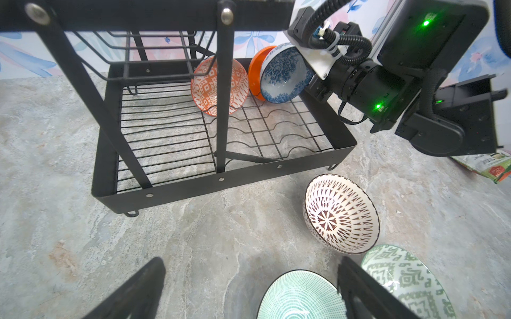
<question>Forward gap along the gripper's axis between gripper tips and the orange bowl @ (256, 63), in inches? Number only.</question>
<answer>14.9</answer>
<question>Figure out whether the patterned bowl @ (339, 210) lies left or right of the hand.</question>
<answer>right</answer>
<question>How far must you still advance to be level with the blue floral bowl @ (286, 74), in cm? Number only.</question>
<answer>36.9</answer>
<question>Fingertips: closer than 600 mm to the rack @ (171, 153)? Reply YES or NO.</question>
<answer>YES</answer>
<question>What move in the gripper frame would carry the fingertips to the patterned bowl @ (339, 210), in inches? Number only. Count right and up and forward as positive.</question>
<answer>(+6.1, -4.7, +7.0)</answer>
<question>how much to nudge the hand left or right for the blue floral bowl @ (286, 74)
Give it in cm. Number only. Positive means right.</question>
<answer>+8.2</answer>
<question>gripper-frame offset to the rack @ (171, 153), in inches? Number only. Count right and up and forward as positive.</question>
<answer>(-5.8, -1.9, +9.9)</answer>
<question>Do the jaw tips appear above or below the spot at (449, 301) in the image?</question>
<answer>above</answer>
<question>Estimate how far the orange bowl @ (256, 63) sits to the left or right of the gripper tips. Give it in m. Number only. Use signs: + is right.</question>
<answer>+0.016</answer>
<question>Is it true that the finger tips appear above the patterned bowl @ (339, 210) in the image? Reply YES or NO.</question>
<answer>NO</answer>
